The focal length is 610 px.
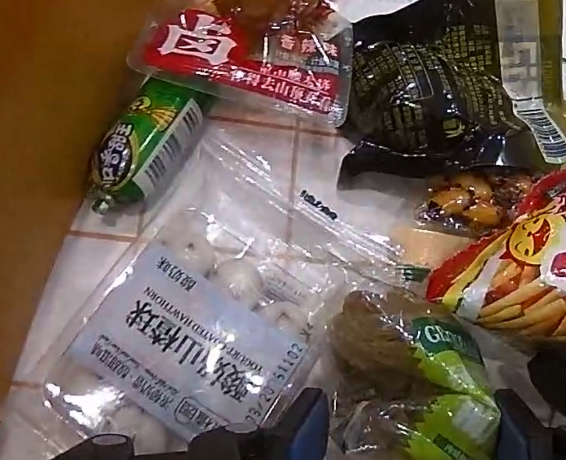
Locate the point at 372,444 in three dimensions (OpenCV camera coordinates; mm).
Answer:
(20, 51, 137)

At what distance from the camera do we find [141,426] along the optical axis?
0.151 meters

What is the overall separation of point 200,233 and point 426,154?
7.7cm

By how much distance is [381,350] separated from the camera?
5.61 inches

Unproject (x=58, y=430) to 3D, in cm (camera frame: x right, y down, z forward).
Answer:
(-6.6, 5.4, 15.8)

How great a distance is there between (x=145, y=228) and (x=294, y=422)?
0.301ft

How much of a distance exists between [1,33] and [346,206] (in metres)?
0.130

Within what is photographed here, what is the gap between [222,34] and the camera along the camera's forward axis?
0.193 meters

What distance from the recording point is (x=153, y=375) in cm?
15.3

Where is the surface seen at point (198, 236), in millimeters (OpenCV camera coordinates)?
(-27, 2, 191)

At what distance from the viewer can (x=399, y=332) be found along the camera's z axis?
0.460 feet

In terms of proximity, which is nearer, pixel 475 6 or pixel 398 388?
pixel 398 388

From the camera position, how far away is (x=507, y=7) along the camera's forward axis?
0.190 metres

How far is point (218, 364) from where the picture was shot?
0.158 metres

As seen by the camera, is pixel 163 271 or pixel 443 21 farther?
pixel 443 21

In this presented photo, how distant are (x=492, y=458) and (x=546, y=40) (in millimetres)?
145

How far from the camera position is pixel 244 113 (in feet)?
0.702

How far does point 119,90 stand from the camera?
185mm

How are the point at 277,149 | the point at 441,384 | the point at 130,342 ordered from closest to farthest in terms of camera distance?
the point at 441,384 < the point at 130,342 < the point at 277,149

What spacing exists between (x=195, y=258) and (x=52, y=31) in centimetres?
7.9

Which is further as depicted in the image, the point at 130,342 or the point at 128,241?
the point at 128,241

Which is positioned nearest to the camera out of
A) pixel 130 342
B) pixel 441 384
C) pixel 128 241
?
pixel 441 384

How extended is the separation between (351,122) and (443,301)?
8.4 centimetres
